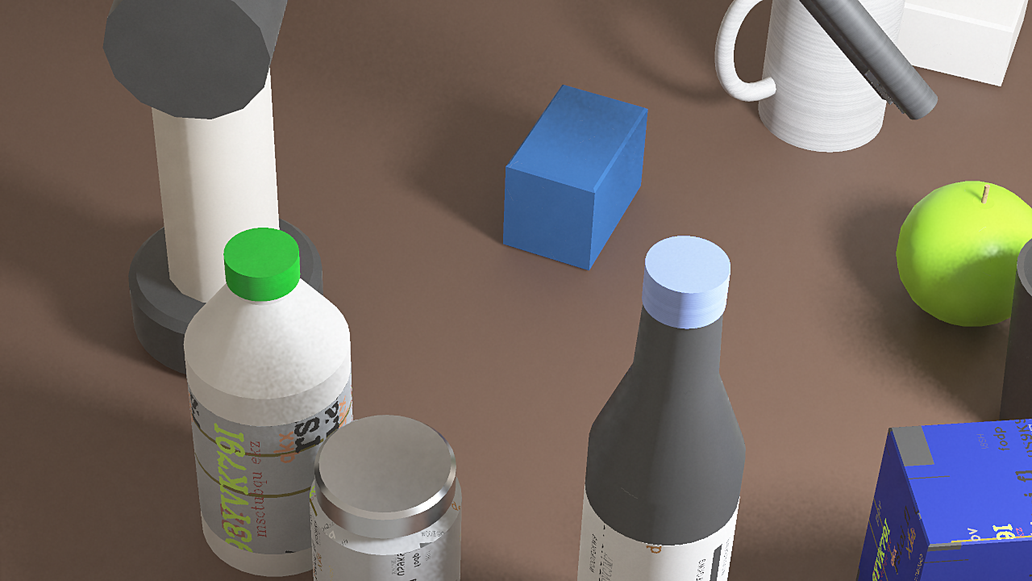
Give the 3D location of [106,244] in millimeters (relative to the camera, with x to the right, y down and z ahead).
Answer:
(-210, -24, 1095)

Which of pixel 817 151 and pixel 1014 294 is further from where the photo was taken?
pixel 817 151

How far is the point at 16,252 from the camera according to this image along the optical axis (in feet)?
3.568

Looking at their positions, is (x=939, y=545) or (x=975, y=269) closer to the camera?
(x=939, y=545)

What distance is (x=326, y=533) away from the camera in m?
0.844

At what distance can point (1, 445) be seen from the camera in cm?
99.0

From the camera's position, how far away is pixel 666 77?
121.3 cm

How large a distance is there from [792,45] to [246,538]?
41.1 cm

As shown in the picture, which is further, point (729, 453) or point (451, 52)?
point (451, 52)

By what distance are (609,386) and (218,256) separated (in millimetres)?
197

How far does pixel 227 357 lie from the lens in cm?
86.3

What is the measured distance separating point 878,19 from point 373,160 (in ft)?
0.908

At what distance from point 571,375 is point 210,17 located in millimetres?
263

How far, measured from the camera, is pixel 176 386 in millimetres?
1022

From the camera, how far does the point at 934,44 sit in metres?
1.211

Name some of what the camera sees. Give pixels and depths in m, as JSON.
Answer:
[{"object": "bottle", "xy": [264, 403], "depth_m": 0.865}, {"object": "jar", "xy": [385, 503], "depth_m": 0.830}]

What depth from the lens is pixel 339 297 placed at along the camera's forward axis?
1071mm

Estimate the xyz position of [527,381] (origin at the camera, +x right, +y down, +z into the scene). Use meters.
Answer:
(0.006, 0.044, 1.032)
